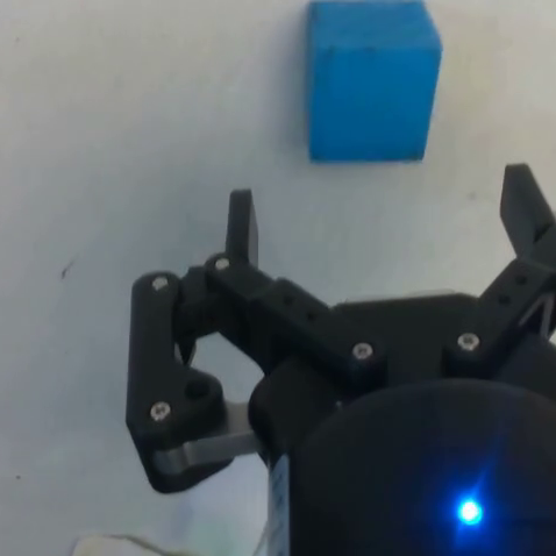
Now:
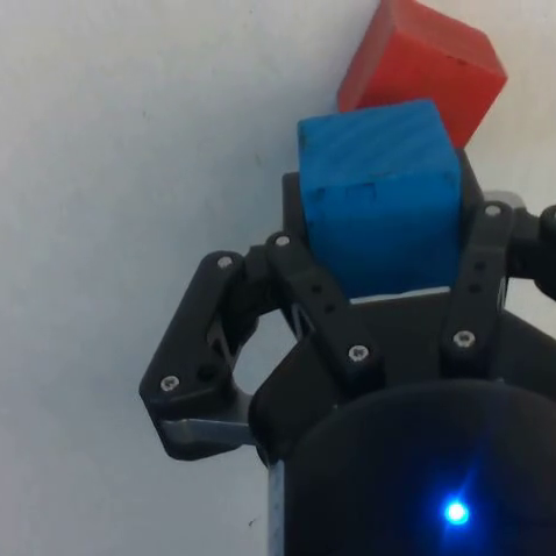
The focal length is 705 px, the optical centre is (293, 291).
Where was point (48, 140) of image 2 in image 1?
out of view
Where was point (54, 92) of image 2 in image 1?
out of view
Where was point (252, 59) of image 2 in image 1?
out of view
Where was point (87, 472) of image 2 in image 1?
out of view
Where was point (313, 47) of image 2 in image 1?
out of view
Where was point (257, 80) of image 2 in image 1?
out of view
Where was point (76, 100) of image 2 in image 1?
out of view
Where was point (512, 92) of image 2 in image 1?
out of view
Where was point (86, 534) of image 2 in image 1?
out of view
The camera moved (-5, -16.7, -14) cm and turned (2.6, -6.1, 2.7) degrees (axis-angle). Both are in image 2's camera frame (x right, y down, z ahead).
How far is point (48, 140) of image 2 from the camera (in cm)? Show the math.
Match in image 1: out of view, so can't triangulate
Depth ≈ 34.9 cm
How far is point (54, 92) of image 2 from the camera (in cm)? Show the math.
Match in image 1: out of view, so can't triangulate
Depth ≈ 33.3 cm
